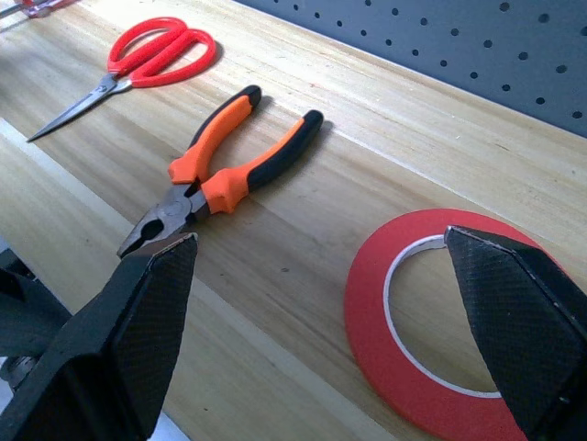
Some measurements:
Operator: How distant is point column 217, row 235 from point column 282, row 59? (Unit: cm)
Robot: 18.4 centimetres
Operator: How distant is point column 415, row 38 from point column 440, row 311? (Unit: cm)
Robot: 21.8 centimetres
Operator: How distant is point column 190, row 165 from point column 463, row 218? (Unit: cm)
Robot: 16.0 centimetres
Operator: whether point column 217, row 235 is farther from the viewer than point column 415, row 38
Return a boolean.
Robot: False
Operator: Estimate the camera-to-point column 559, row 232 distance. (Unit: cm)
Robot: 19.8 centimetres
